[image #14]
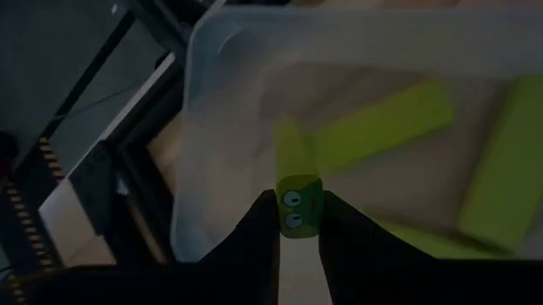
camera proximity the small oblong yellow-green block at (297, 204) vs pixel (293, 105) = the small oblong yellow-green block at (297, 204)
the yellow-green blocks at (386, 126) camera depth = 14.6 cm
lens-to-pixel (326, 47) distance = 16.7 cm
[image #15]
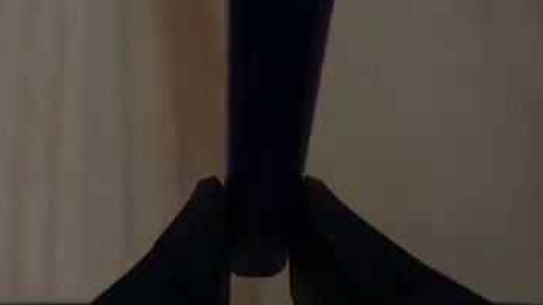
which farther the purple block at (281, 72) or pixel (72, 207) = pixel (72, 207)
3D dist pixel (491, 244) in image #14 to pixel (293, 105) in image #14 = 12.6 cm
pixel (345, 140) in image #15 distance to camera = 17.7 cm
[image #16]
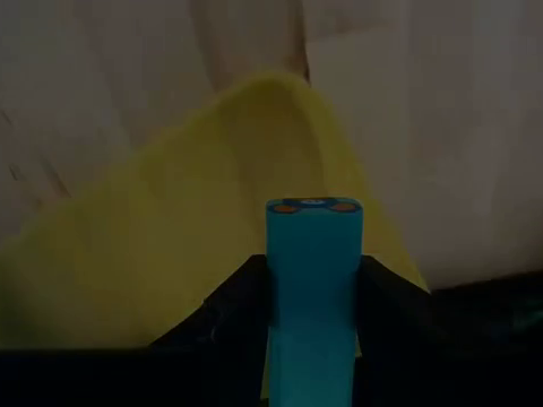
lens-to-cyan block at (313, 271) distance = 8.9 cm
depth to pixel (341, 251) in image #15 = 7.6 cm
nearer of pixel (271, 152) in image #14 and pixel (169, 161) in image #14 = pixel (271, 152) in image #14
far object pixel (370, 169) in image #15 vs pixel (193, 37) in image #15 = pixel (193, 37) in image #15
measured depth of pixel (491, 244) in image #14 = 13.1 cm
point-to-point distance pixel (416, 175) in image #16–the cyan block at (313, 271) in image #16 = 12.7 cm
